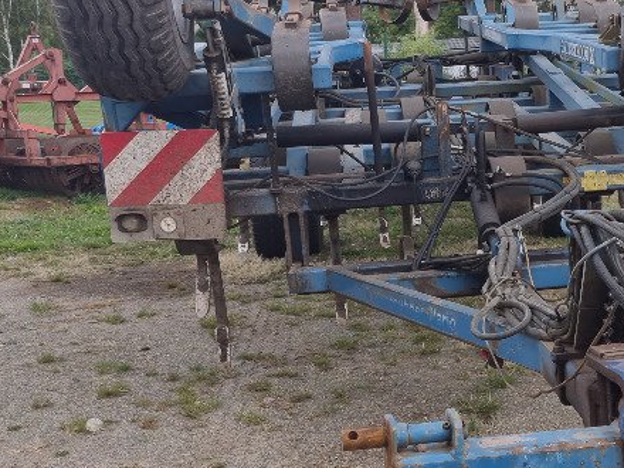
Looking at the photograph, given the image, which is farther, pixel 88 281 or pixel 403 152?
pixel 88 281

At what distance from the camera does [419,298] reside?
3.35 meters

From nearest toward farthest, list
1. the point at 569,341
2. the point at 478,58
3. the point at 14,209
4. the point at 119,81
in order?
the point at 569,341, the point at 119,81, the point at 478,58, the point at 14,209

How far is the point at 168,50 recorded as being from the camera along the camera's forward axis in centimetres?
383

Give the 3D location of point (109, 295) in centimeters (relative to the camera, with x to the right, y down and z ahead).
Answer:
(-134, 42, 721)

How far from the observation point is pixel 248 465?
12.8ft

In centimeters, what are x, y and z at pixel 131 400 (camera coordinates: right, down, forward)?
(-81, 76, 481)

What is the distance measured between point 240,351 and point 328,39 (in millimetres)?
1680

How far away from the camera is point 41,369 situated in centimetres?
547

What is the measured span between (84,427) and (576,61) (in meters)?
2.95

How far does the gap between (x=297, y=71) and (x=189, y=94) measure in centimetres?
46

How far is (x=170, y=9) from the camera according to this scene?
3.90m

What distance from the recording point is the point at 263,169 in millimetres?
4721

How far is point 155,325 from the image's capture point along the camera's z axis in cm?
620

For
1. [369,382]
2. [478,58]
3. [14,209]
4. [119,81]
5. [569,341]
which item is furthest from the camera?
[14,209]

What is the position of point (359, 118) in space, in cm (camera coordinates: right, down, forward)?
(24, -57, 508)

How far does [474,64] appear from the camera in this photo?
276 inches

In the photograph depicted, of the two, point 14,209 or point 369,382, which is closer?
point 369,382

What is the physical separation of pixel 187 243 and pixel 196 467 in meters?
1.03

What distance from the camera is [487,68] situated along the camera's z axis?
7310 millimetres

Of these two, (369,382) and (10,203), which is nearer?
(369,382)

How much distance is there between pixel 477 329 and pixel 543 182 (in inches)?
52.0

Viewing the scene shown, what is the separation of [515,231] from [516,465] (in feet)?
4.10
